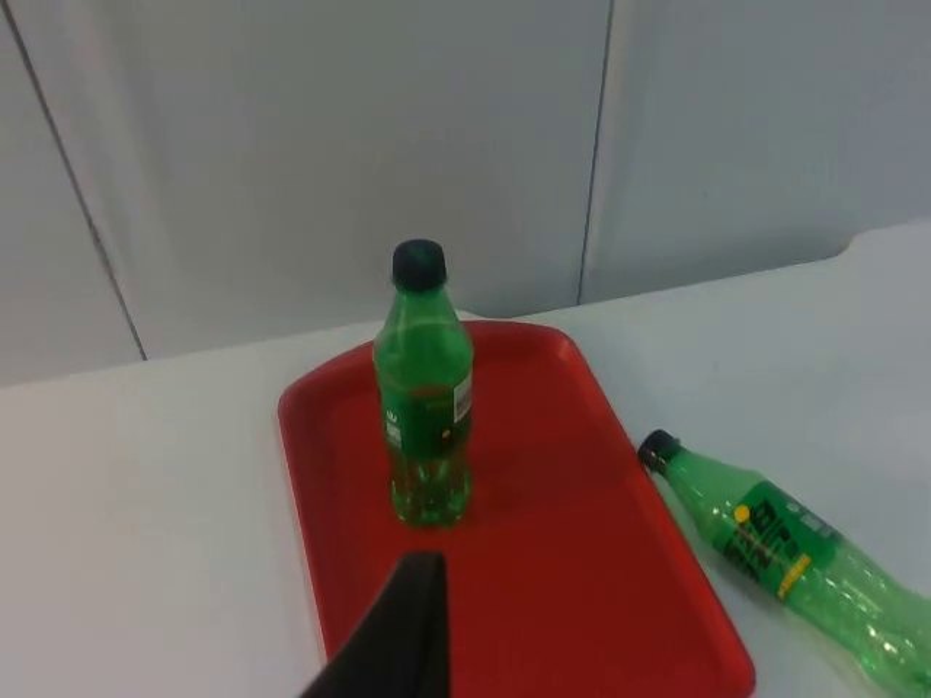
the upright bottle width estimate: 57 millimeters.
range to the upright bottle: 525 millimeters.
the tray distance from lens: 613 millimeters.
